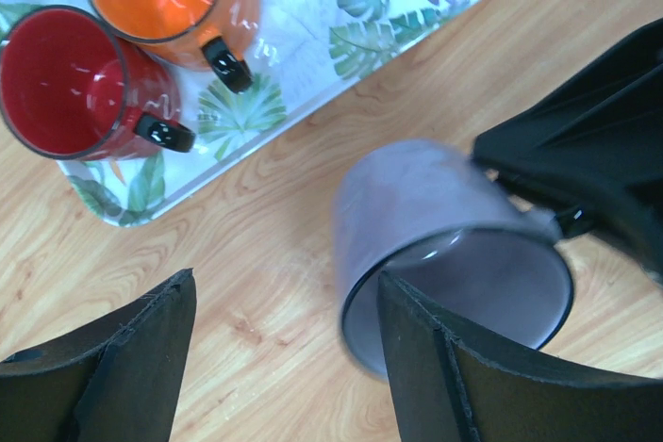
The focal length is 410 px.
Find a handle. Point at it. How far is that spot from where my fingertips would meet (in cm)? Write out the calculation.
Where the fingertips would meet: pixel (285, 278), depth ≈ 14.9 cm
Handle: pixel (172, 137), depth ≈ 24.3 cm
Ahead = object depth - fingertip depth = 24.3 - 14.9 = 9.4 cm
Right of the fingertips ≈ -6.8 cm
Down from the fingertips ≈ -7.3 cm
Straight-line distance = √(ahead² + right² + down²) = √(9.4² + (-6.8)² + (-7.3)²) = 13.7 cm
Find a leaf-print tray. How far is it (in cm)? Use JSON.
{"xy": [324, 40], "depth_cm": 29.4}
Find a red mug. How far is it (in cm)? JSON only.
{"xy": [89, 101], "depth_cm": 31.1}
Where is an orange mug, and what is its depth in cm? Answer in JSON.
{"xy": [197, 33], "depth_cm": 22.6}
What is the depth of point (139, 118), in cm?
24.1
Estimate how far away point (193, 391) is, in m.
0.348
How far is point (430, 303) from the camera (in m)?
0.109
